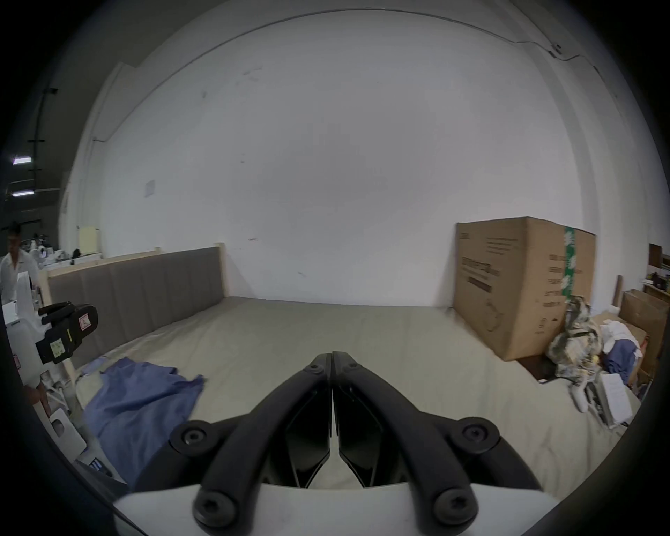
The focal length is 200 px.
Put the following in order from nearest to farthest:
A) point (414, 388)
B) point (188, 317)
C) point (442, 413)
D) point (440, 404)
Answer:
point (442, 413)
point (440, 404)
point (414, 388)
point (188, 317)

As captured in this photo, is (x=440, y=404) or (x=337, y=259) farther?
(x=337, y=259)

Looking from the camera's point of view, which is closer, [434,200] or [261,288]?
[434,200]

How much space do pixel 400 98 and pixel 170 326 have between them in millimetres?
1842

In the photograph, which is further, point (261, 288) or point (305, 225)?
point (261, 288)

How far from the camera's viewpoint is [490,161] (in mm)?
872

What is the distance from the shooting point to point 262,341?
71.0cm

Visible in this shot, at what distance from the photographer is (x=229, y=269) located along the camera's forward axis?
1.29 metres

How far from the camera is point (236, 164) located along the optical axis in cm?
114.9

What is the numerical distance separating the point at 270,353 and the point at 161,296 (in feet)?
2.17

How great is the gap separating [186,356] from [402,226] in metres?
1.19

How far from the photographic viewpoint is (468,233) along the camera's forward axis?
2.790 ft

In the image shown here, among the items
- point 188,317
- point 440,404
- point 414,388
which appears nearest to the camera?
point 440,404

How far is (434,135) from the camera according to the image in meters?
0.92

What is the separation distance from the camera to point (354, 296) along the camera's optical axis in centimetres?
116.5

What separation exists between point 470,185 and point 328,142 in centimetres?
89.2

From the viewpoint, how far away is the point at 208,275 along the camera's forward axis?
1104mm

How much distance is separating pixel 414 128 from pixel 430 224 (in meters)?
0.60

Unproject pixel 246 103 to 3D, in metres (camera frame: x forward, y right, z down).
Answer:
(1.054, -0.666, -1.246)

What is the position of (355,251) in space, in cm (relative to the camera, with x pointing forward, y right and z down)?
(112.3, 11.5, -9.8)

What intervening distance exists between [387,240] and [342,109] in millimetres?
876

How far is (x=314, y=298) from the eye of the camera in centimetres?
120.9

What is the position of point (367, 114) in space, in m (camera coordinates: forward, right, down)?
(0.963, 0.195, -0.941)
